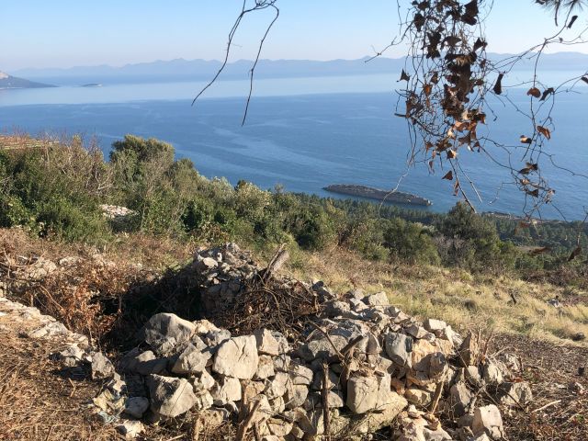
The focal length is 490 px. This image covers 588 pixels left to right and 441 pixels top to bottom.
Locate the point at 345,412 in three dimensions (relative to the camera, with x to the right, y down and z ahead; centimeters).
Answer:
(49, 181, 466)

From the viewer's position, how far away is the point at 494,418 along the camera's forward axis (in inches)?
187

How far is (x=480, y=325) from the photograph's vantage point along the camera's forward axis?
26.1 feet

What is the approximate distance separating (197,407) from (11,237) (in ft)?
18.8

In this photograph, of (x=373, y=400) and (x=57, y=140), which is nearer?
(x=373, y=400)

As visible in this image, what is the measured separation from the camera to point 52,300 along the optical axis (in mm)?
5449

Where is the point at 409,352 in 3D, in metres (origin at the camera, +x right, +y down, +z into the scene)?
(1.18, 1.35, 5.06)

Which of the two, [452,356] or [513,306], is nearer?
[452,356]

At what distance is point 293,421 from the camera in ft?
14.3

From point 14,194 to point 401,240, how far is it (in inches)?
597

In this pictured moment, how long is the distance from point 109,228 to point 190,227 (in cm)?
245

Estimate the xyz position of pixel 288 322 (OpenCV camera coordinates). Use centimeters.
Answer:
(-6, 117, 566)

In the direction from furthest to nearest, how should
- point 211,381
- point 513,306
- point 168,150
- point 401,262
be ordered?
point 168,150 > point 401,262 > point 513,306 > point 211,381

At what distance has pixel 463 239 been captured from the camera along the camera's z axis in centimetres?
2372

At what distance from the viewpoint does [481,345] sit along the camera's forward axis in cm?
605

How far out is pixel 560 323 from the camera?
10.2 m

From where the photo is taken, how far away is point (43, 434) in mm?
3393

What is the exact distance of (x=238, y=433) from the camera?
11.4 feet

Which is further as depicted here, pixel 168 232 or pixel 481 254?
pixel 481 254

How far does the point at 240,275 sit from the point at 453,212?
20.8 metres

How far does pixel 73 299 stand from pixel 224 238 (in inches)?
325

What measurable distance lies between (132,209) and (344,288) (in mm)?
7135

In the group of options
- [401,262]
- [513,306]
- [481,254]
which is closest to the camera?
[513,306]
